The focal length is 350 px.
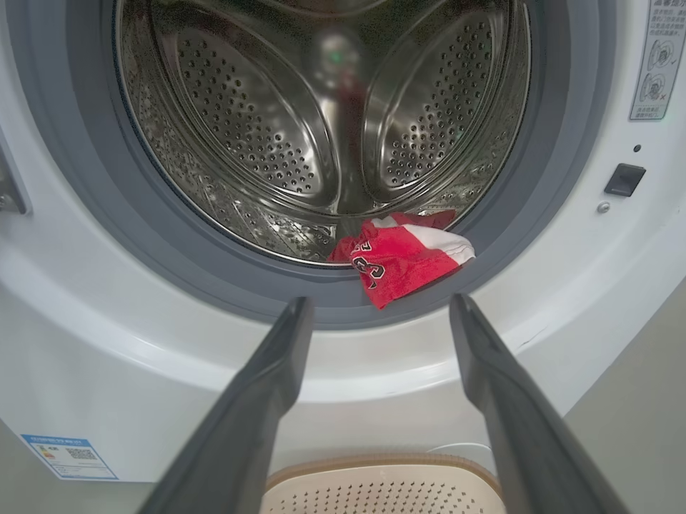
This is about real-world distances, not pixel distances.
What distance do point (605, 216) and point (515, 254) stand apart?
7.1cm

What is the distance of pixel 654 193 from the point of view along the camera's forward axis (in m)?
0.223

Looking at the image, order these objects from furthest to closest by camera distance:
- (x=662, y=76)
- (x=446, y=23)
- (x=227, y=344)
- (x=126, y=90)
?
(x=446, y=23), (x=227, y=344), (x=126, y=90), (x=662, y=76)

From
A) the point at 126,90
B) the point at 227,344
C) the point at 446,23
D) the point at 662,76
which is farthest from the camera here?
the point at 446,23

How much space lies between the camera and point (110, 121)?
0.745 feet

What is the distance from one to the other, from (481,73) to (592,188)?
0.311 metres

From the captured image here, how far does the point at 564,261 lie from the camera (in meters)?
0.265

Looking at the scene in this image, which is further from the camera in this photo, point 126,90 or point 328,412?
point 328,412

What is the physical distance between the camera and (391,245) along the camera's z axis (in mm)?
303

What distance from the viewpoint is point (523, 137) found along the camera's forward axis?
240 millimetres

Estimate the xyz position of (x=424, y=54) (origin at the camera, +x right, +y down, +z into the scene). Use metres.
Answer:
(0.108, -0.269, 0.446)

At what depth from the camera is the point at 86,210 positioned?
0.764 feet

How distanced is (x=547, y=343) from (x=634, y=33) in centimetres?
24.1

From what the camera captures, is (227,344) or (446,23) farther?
(446,23)

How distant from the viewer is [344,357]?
329 mm

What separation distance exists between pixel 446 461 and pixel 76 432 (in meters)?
0.381

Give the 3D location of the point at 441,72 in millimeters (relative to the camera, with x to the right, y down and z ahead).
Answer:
(134, -253, 460)

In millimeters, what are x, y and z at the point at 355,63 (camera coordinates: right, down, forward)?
(16, -259, 461)

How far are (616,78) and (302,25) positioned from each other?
1.238ft

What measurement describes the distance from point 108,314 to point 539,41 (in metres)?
0.361

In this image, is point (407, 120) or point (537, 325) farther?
point (407, 120)

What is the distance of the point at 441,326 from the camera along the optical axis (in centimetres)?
30.9

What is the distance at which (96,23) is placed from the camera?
190mm
